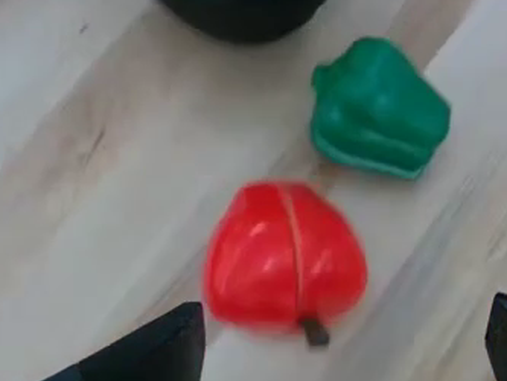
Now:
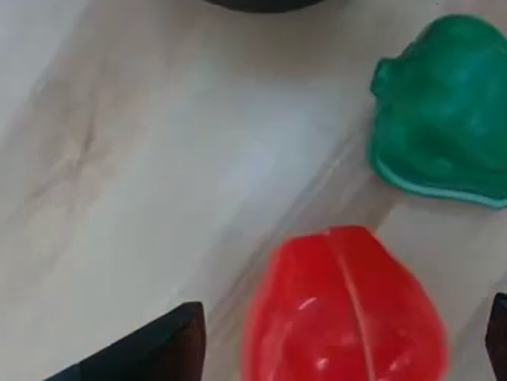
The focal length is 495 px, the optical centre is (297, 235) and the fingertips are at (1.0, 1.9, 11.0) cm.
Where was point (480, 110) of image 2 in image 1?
[385, 94]
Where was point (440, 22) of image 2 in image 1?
[359, 41]
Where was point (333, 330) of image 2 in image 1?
[274, 243]
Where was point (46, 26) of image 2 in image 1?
[76, 60]
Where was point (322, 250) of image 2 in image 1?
[270, 192]
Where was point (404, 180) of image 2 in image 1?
[337, 150]
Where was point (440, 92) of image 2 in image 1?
[356, 77]
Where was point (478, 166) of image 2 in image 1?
[388, 136]
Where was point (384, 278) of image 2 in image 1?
[316, 211]
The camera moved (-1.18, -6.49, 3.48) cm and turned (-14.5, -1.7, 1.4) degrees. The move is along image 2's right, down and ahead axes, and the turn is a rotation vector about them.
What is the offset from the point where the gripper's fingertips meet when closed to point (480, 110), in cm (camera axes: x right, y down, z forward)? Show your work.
In image 1: (385, 94)
Lens distortion: small
With the camera's turn undone = (385, 94) rotated by (14.5, 1.7, -1.4) degrees = (406, -60)
Shift in y = -60 - 110 = -170 px
Pixels from centre = -60 - 235 = -295 px
Depth = (focal length * move down - pixels from centre * move ahead) / shift = (495 * (-6.49) - (-295) * 3.48) / (-170) = (-3212.55 - (-1026.6)) / (-170) = -2185.95 / (-170) = 12.9 cm
Right of the camera = (x - centre x) * depth / focal length = (480 - 297) * 12.9 / 495 = 4.8 cm
Down from the camera = (y - centre y) * depth / focal length = (110 - 235) * 12.9 / 495 = -3.3 cm
From the fingertips = (right, down, depth) - fingertips = (4.8, -3.3, 12.9) - (1.0, 1.9, 11.0) = (3.8, -5.2, 1.9) cm
Is that point where the fingertips would close? no
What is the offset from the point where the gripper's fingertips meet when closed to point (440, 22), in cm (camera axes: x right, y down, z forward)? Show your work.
In image 1: (359, 41)
Lens distortion: small
With the camera's turn undone = (359, 41) rotated by (14.5, 1.7, -1.4) degrees = (377, -127)
Shift in y = -127 - 22 = -149 px
Pixels from centre = -127 - 235 = -362 px
Depth = (focal length * move down - pixels from centre * move ahead) / shift = (495 * (-6.49) - (-362) * 3.48) / (-149) = (-3212.55 - (-1259.76)) / (-149) = -1952.79 / (-149) = 13.1 cm
Right of the camera = (x - centre x) * depth / focal length = (440 - 297) * 13.1 / 495 = 3.8 cm
Down from the camera = (y - centre y) * depth / focal length = (22 - 235) * 13.1 / 495 = -5.6 cm
From the fingertips = (right, down, depth) - fingertips = (3.8, -5.6, 13.1) - (1.0, 1.9, 11.0) = (2.8, -7.5, 2.1) cm
Is that point where the fingertips would close? no
